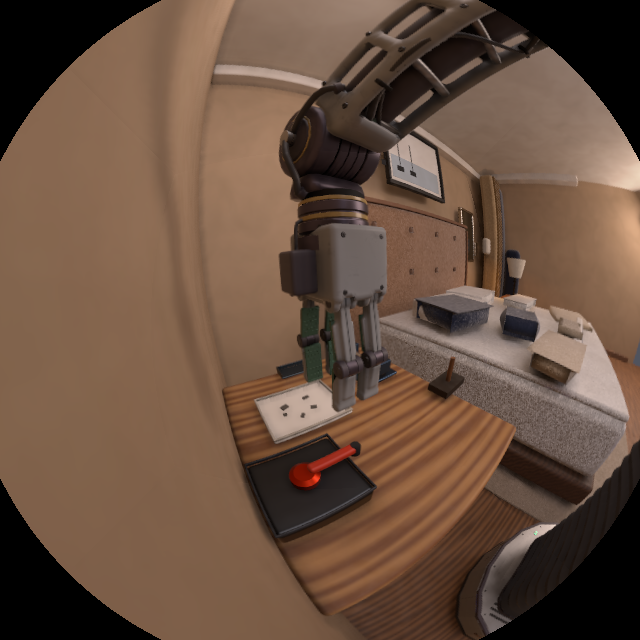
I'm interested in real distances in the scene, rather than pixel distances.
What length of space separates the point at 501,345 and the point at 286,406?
1.380m

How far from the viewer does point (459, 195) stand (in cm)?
265.1

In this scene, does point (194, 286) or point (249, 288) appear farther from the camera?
point (249, 288)

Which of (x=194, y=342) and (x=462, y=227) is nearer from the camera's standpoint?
(x=194, y=342)

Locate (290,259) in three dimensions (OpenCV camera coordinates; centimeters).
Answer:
(-2.2, -4.5, 15.6)

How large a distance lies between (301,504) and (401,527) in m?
0.175

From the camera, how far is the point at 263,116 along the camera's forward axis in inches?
44.70

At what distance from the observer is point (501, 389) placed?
0.852 metres

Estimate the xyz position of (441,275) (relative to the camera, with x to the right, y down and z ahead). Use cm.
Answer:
(152.5, -55.9, 236.7)

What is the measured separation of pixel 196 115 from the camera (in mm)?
331

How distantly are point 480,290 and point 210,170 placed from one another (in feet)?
9.106

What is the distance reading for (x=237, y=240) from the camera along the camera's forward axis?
1.367 meters

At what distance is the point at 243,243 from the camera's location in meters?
1.394

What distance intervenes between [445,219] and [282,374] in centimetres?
266.8

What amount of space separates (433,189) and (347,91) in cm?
268.1

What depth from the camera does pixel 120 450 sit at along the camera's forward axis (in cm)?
3.2

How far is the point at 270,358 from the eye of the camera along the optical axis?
5.637 ft

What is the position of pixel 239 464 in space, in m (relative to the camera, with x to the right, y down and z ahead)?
(-0.158, 0.284, 0.336)

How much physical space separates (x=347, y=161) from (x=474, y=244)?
4.036 meters

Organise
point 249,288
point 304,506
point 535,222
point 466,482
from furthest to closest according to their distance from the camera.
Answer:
point 535,222 → point 249,288 → point 466,482 → point 304,506

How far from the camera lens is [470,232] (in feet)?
9.069

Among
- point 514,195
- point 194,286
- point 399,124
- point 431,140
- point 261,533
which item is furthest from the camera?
point 514,195

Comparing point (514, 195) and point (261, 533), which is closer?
point (261, 533)
